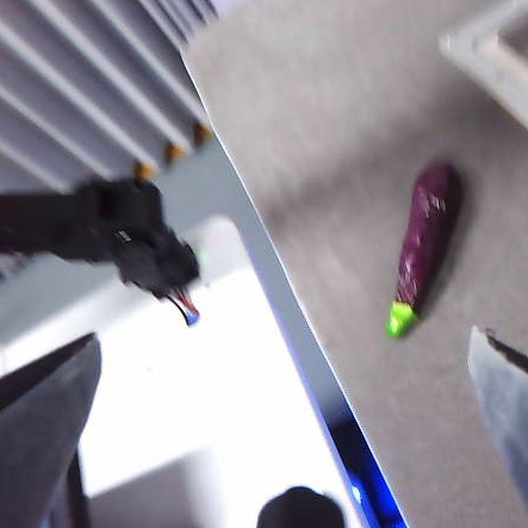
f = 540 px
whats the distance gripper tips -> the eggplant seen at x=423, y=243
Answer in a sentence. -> Distance from the claw tips to the eggplant seen at x=423, y=243 is estimated at 364 mm.
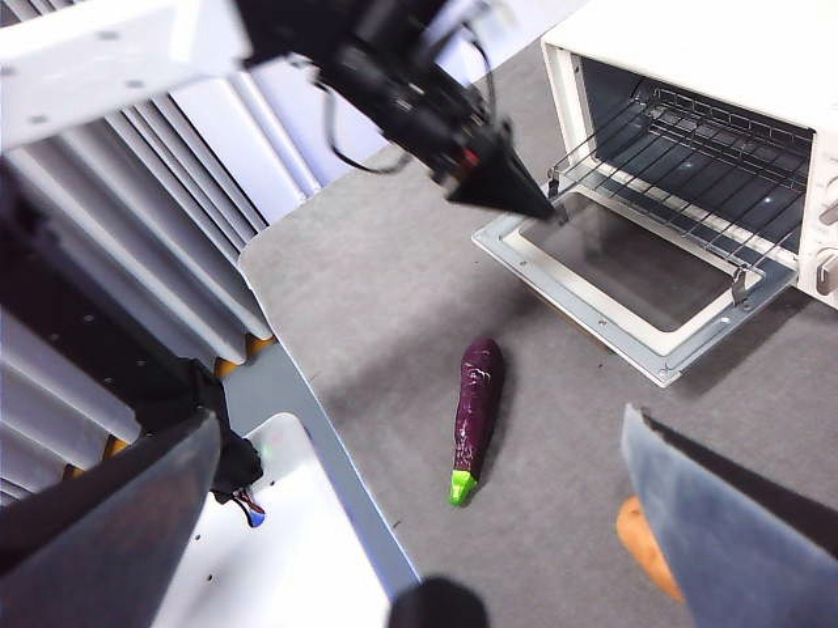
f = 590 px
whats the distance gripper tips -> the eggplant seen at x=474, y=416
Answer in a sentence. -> Distance from the claw tips to the eggplant seen at x=474, y=416 is estimated at 441 mm.
